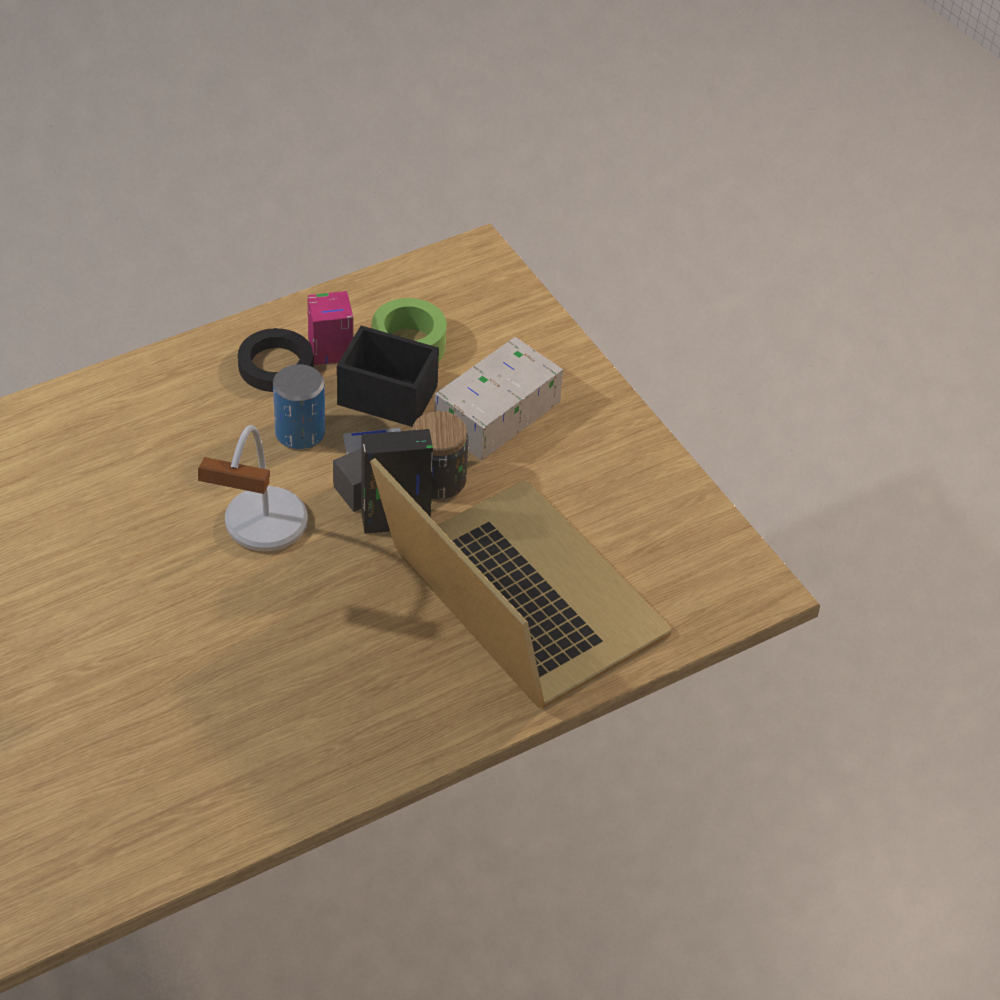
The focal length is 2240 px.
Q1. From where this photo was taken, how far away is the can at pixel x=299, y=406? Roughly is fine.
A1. 11 feet

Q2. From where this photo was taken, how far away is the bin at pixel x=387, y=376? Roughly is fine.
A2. 11 feet

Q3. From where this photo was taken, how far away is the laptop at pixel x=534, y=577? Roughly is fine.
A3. 10 feet

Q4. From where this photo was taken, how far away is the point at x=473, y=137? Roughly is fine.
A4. 17 feet

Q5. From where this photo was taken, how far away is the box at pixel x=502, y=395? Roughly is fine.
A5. 11 feet

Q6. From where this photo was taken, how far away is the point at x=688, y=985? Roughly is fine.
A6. 12 feet

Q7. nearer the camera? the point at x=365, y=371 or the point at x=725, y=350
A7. The point at x=365, y=371

